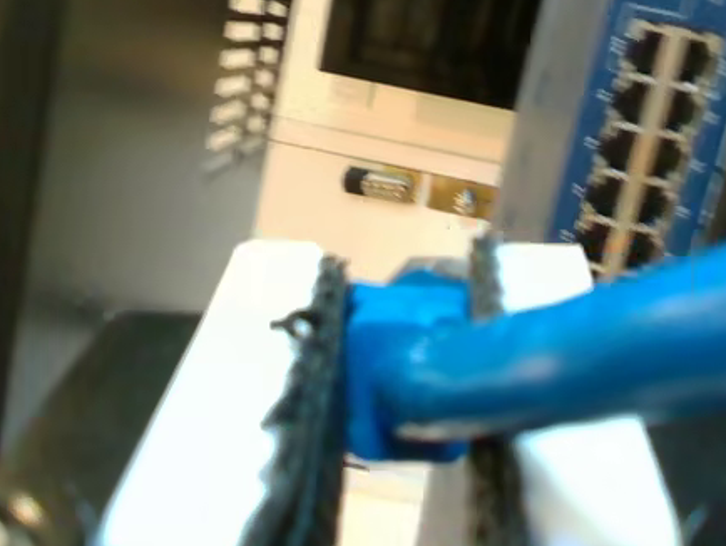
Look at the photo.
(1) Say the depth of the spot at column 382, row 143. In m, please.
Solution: Estimated at 2.89m.
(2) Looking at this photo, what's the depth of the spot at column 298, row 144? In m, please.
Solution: Depth: 2.91m.
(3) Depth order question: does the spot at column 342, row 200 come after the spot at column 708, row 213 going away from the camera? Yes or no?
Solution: Yes.
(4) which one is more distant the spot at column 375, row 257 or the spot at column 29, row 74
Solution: the spot at column 375, row 257
